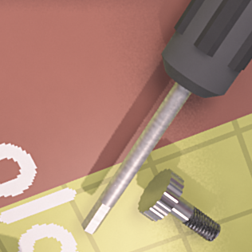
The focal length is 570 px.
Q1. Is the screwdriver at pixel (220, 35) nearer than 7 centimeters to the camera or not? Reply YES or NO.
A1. NO.

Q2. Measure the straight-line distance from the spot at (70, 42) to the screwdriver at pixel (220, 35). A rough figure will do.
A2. About 4 centimeters.

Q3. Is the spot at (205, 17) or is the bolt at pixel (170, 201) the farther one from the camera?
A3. The bolt at pixel (170, 201).

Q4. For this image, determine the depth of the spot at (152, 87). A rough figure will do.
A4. About 15 centimeters.

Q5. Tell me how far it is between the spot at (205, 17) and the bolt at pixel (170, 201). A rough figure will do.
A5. About 5 centimeters.

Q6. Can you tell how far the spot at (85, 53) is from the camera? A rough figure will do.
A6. About 15 centimeters.

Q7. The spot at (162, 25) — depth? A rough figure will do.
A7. About 14 centimeters.

